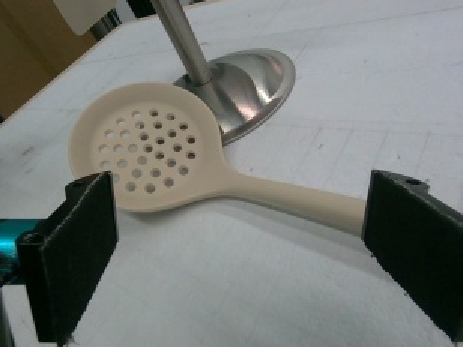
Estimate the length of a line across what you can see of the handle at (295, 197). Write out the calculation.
Physical size ≈ 1.4 cm
Endpoints: (290, 213), (299, 186)
Size in the image = √((299 − 290)² + (213 − 186)²) = 28 px
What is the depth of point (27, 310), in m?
0.204
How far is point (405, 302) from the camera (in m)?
0.120
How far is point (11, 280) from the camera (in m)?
0.071
